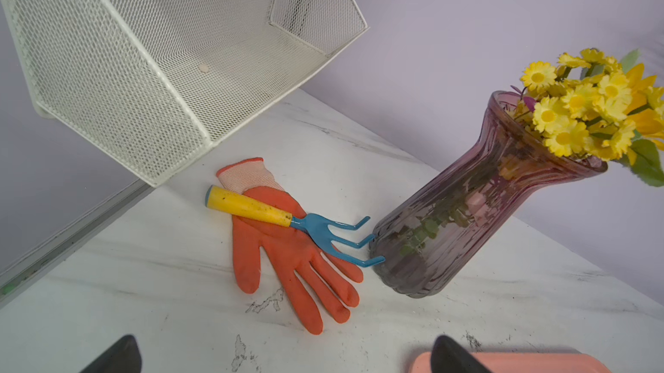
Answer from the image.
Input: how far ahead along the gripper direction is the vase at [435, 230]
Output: 7.1 inches
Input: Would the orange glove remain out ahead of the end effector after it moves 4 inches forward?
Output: yes
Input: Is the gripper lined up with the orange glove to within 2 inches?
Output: no
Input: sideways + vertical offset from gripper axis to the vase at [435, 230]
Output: 5.8 inches right, then 3.1 inches down
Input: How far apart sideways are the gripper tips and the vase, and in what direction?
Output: 5.8 inches right
